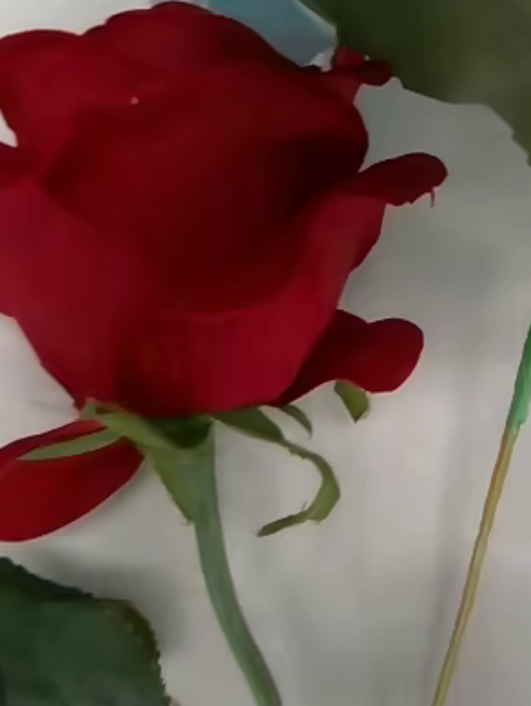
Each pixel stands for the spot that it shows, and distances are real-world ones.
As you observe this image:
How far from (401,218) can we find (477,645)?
0.119 m

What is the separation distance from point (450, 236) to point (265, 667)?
4.58 inches

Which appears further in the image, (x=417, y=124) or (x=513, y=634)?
(x=513, y=634)

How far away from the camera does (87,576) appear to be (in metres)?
0.167

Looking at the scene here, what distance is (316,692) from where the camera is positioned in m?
0.187

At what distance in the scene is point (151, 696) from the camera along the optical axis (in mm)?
135

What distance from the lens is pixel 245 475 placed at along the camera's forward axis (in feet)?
0.559

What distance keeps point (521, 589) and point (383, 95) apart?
136 millimetres

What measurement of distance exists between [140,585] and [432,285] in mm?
99

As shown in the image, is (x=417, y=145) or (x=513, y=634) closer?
(x=417, y=145)

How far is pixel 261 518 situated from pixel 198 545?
1.6 centimetres

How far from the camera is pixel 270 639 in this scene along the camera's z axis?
18.1cm

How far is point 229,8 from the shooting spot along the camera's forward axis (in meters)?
0.146

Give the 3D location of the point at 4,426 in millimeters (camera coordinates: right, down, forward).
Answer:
(-55, 15, 156)

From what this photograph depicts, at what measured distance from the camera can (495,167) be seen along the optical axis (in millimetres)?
168

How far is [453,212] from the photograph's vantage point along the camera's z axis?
6.61 inches

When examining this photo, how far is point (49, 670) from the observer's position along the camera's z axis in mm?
132

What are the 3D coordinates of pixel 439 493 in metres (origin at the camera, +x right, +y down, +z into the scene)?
(0.045, 0.036, 0.183)

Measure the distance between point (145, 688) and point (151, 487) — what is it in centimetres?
4.4

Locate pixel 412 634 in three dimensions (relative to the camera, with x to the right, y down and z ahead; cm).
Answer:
(3.9, 7.4, 19.0)

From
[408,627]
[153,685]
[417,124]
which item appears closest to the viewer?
[153,685]

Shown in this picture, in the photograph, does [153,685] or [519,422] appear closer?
[153,685]

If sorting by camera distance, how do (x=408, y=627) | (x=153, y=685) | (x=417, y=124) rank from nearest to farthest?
(x=153, y=685)
(x=417, y=124)
(x=408, y=627)
